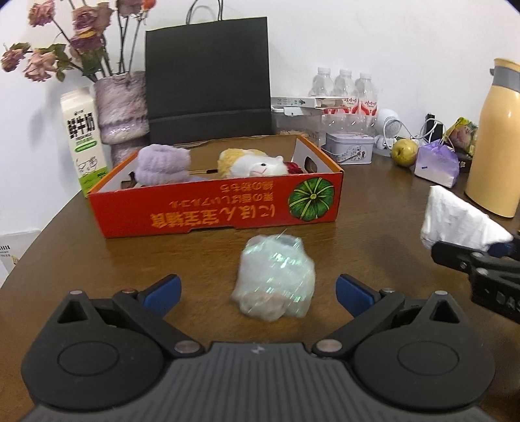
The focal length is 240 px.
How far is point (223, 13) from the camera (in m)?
0.425
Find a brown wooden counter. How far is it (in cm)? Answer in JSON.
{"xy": [81, 260], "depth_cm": 25.2}
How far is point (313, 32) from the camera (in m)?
0.471
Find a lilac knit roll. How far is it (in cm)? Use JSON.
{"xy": [164, 164], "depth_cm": 30.2}
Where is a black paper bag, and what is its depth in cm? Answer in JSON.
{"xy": [208, 81], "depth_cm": 41.7}
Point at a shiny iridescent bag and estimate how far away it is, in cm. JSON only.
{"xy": [276, 276], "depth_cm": 16.5}
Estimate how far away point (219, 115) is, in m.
0.450
